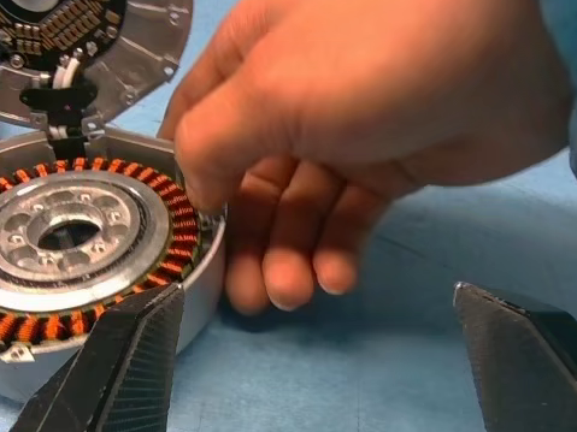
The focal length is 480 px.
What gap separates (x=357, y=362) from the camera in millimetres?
158

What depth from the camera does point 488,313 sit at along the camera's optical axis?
8.9 centimetres

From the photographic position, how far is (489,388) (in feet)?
0.29

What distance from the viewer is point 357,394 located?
15.0 centimetres

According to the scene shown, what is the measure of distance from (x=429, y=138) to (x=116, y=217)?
0.10 meters

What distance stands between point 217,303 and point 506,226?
0.14 metres

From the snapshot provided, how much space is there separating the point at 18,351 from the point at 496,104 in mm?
125

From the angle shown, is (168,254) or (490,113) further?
(168,254)

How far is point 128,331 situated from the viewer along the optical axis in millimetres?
72

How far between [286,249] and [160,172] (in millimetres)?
57

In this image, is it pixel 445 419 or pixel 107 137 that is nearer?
pixel 445 419

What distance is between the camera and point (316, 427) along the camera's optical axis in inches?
5.52

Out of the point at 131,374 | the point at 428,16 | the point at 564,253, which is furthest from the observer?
the point at 564,253

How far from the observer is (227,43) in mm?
142

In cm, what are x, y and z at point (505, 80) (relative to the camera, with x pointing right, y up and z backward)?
(4.4, 2.8, -10.1)

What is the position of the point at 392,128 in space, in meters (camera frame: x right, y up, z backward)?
(0.022, 0.019, -0.104)

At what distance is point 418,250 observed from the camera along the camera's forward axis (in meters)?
0.20

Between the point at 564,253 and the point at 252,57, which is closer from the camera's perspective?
the point at 252,57

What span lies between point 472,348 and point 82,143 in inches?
5.47

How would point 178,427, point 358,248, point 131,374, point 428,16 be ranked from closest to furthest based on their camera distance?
point 131,374, point 428,16, point 178,427, point 358,248

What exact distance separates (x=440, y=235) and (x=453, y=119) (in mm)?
110

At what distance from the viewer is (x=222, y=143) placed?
0.391 feet

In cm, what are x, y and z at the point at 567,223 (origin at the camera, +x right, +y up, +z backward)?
(13.2, -0.4, -22.9)
